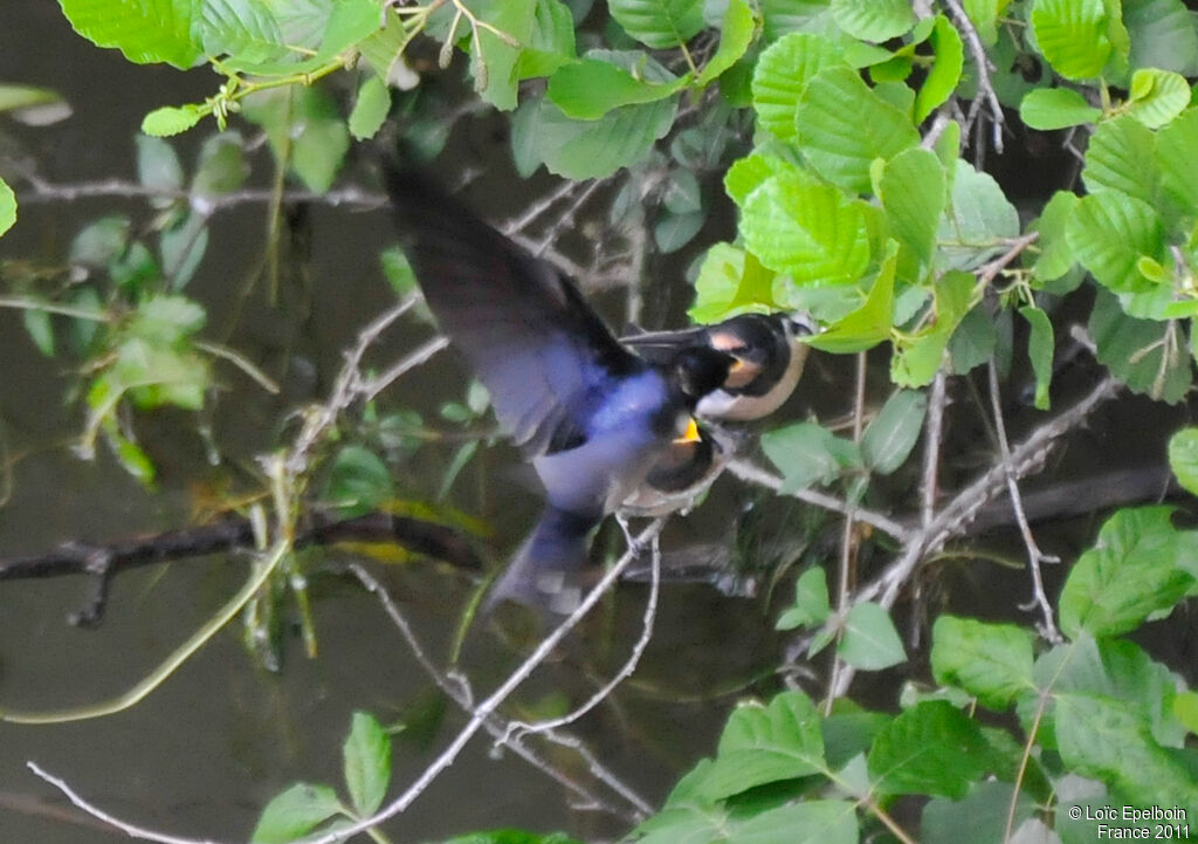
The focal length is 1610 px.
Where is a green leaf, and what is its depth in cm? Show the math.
Position in the image: (593, 138)
Edge pixels: (515, 146), (672, 125)
Size in the image = sqrt((672 - 515)**2 + (146 - 125)**2) = 158 px
Real size ~ 6.1 cm
Distance = focal length * real size / size in the image = 1610 * 6.1 / 158 = 62.2 cm
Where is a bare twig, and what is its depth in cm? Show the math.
Position in the image: (849, 532)
Edge pixels: (828, 714), (860, 351)
Size in the image = sqrt((860 - 828)**2 + (714 - 351)**2) = 364 px
Real size ~ 16.9 cm
Distance = focal length * real size / size in the image = 1610 * 16.9 / 364 = 74.7 cm
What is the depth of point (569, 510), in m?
0.717
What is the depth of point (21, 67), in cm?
89.0
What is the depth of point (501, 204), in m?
0.918
